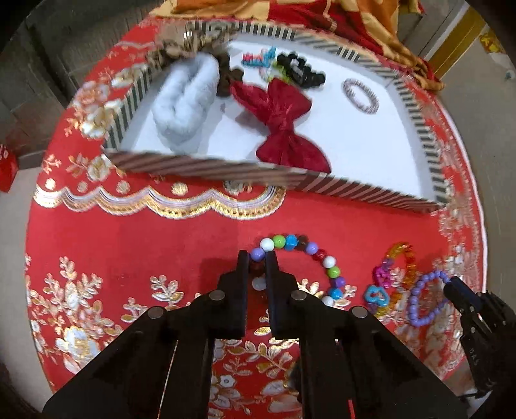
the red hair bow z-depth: 0.15 m
